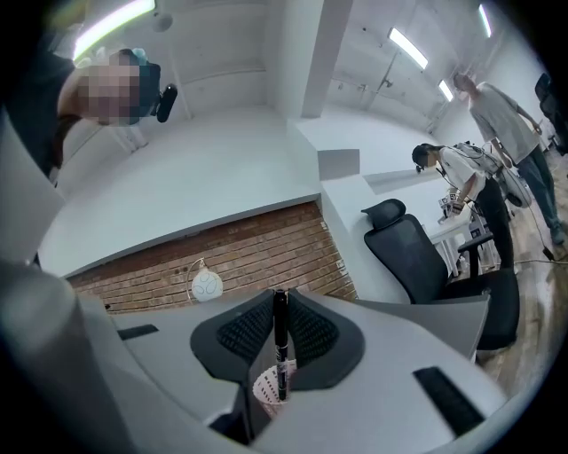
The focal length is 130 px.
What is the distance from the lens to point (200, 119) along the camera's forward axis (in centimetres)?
133.4

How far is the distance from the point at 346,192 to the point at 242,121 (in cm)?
141.1

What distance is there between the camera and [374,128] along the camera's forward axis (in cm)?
162.4

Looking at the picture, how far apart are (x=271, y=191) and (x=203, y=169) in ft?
2.025

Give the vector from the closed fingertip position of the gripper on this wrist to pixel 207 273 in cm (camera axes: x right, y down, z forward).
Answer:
(-31.8, 15.4, 39.6)

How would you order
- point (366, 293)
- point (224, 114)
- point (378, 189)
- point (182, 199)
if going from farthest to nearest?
point (224, 114)
point (378, 189)
point (182, 199)
point (366, 293)

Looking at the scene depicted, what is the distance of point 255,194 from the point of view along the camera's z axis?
2.972 feet

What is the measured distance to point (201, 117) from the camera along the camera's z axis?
135.5 cm

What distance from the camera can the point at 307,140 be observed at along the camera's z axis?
0.882m

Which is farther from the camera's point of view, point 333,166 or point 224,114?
point 224,114

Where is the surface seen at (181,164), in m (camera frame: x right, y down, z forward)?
(-0.930, -0.546, 0.981)

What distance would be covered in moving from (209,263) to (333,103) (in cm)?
300.5

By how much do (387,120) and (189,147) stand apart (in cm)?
354.0

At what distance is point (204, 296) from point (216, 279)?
0.086 meters

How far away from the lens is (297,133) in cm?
96.9

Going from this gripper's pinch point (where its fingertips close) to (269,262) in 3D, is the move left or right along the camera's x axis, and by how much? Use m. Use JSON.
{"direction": "left", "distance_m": 0.091}

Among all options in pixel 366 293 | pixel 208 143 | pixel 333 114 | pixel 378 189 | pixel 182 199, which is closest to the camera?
pixel 366 293

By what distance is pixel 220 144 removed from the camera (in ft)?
3.631

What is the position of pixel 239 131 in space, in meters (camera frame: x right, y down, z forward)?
(-0.476, -0.985, 1.214)

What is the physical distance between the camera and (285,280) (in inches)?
32.42

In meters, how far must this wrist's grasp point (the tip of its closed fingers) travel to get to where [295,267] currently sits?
0.796

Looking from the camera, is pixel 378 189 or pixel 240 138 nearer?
pixel 240 138

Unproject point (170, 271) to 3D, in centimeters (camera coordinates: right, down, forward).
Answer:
(-80.8, 33.8, 75.9)

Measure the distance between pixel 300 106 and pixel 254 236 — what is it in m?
1.205

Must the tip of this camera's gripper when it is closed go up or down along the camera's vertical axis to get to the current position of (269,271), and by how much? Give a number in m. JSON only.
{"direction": "down", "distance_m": 0.254}

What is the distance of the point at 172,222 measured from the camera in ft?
2.522

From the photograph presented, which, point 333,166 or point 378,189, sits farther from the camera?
point 378,189
